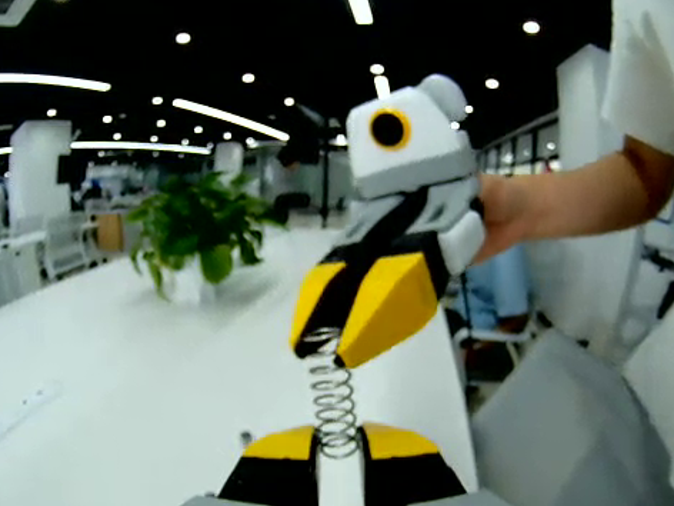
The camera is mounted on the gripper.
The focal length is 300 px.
distance the spot at pixel (87, 252) and the spot at pixel (270, 256)
(in cm) Format: JSON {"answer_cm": 252.8}
How much farther away does the spot at pixel (123, 162) sit than the spot at pixel (480, 449) (cm)? Format: JSON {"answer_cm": 439.3}
What's the spatial distance between the spot at pixel (166, 217) and the spot at pixel (123, 162) (cm)? Format: JSON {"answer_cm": 584.2}
